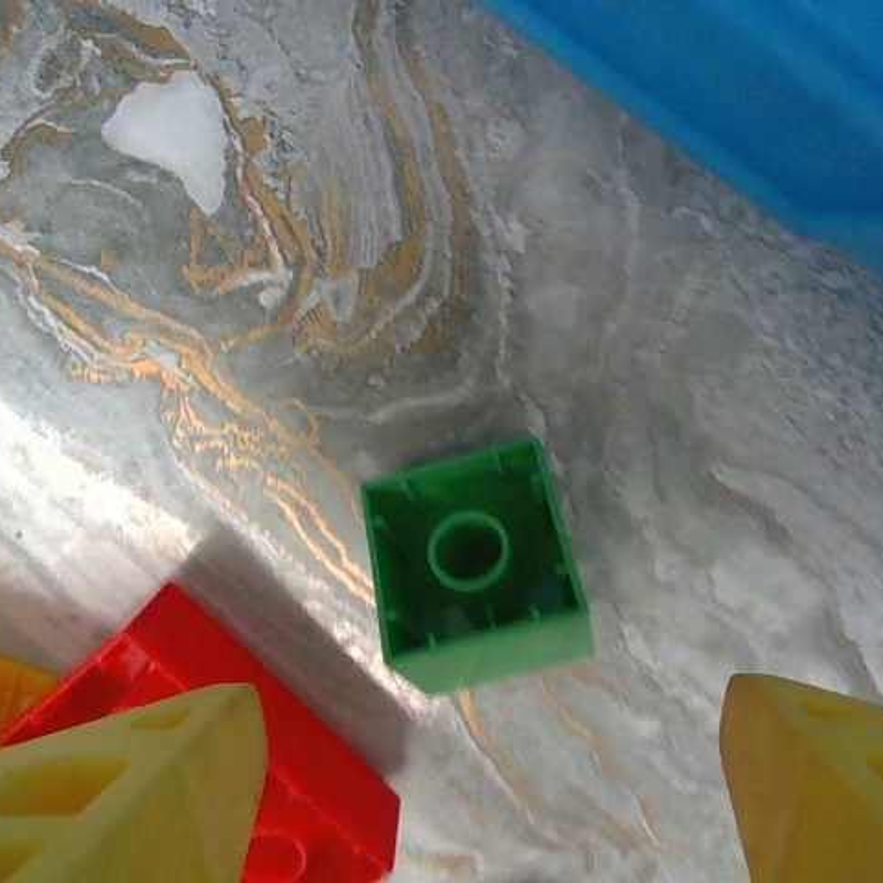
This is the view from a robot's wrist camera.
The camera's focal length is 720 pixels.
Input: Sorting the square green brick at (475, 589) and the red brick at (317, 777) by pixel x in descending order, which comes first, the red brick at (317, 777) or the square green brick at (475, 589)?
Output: the square green brick
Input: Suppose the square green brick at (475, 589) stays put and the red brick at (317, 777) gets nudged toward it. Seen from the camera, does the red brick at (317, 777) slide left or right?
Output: right
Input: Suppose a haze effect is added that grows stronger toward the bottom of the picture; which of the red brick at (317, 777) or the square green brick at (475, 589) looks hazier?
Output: the red brick
